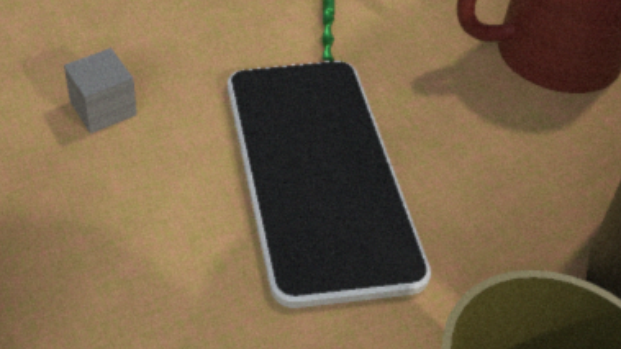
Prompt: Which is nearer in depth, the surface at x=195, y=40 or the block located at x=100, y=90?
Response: The block located at x=100, y=90.

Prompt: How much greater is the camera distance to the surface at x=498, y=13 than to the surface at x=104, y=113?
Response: About 97 mm.

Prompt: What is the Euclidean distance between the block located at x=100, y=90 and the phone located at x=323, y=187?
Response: About 128 mm.

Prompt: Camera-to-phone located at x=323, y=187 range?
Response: About 450 mm.

